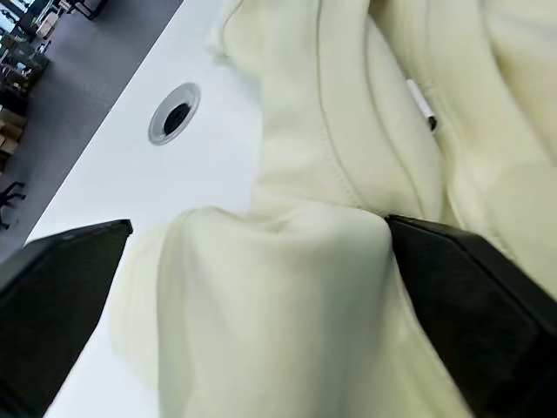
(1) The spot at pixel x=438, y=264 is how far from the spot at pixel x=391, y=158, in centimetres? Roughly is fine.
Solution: 4 cm
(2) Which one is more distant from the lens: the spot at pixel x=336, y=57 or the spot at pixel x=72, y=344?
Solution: the spot at pixel x=336, y=57
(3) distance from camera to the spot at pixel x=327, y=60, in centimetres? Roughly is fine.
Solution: 10 cm
